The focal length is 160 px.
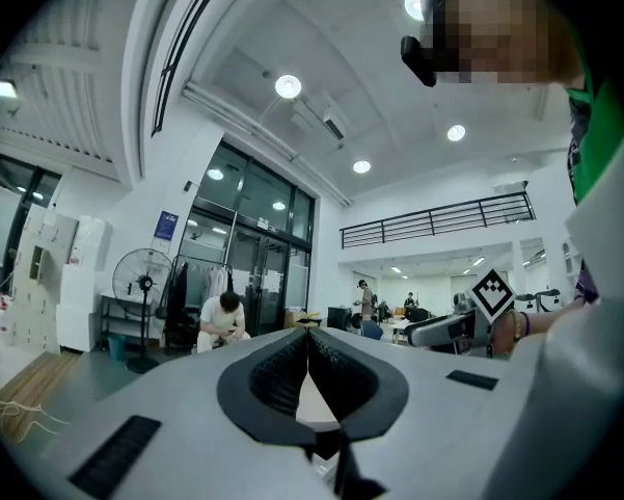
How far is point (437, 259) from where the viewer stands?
449.0 cm

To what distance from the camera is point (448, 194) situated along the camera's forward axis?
403.4 cm

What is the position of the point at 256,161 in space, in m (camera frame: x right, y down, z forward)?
(-1.561, -2.537, 4.040)

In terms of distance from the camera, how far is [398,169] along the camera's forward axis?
5.120 metres

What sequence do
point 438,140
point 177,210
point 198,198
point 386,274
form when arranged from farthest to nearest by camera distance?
point 386,274 → point 438,140 → point 198,198 → point 177,210

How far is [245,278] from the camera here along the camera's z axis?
3513 millimetres

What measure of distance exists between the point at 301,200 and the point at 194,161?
11.609 feet

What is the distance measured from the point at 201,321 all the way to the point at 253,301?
6.698 ft

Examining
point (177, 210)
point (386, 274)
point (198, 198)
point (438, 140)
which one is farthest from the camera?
point (386, 274)

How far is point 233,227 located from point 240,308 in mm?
2065

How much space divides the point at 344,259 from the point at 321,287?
156.2 cm

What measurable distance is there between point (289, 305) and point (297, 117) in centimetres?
515.7

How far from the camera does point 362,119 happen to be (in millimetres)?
3616

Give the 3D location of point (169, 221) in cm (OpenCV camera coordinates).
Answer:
(-243.9, -49.4, 213.7)

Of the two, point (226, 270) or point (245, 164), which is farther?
point (245, 164)

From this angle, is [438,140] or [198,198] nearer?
[198,198]

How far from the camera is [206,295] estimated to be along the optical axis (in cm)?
251.2

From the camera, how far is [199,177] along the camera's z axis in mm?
2599

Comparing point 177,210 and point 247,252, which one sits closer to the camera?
point 177,210

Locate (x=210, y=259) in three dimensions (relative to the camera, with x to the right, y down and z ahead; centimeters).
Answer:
(-211.6, 19.0, 293.5)

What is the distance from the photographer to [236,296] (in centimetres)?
174.4

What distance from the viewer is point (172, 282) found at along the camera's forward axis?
2028 mm

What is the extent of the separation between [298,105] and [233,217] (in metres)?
3.155
